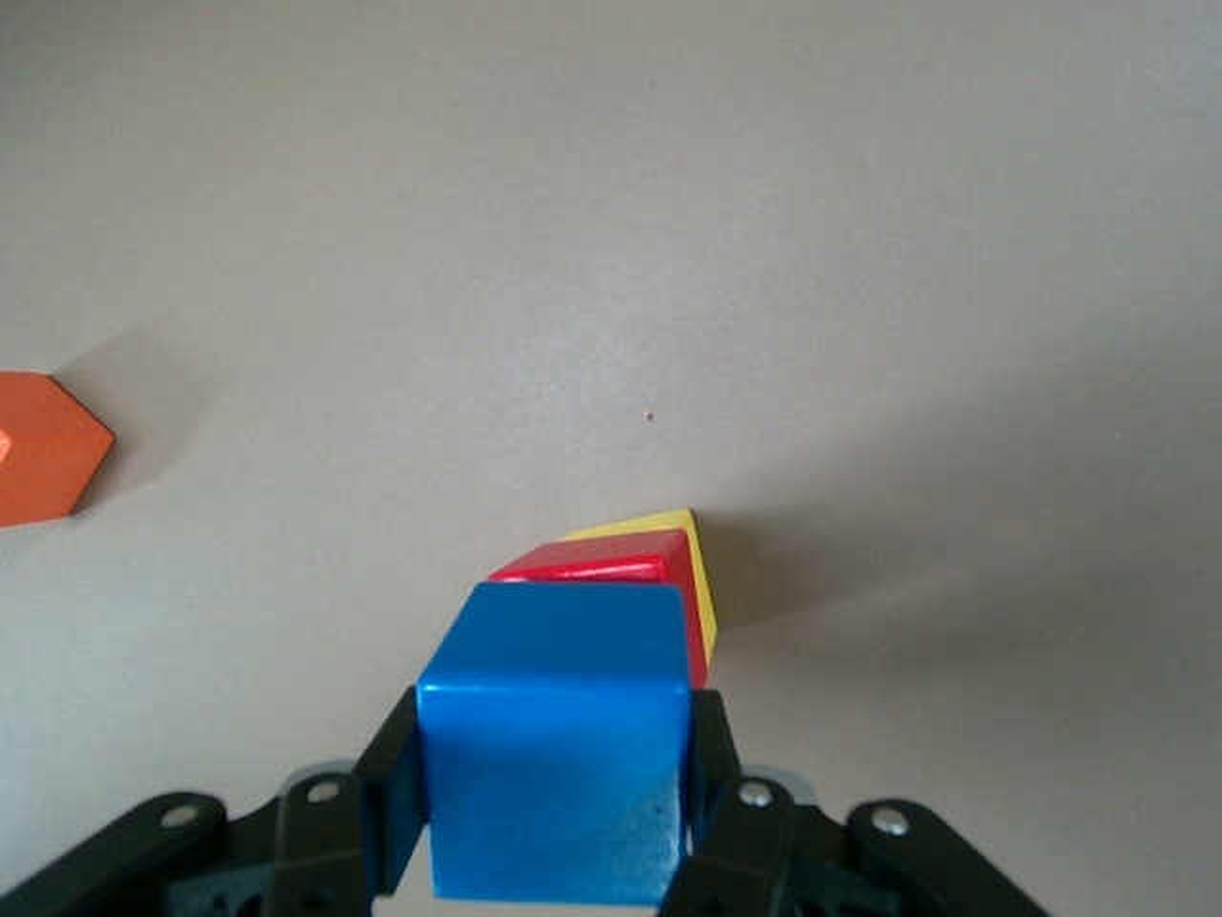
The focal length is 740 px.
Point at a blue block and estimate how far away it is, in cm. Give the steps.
Pixel: (554, 763)
Endpoints: (421, 740), (687, 745)
Size in pixels = √((687 − 421)² + (745 − 740)²) = 266 px
Actual size ≈ 5.0 cm
Depth = focal length × actual size / size in pixels = 740 × 5.0 / 266 = 13.9 cm
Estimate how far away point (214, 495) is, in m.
0.327
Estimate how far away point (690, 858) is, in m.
0.095
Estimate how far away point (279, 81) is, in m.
0.309
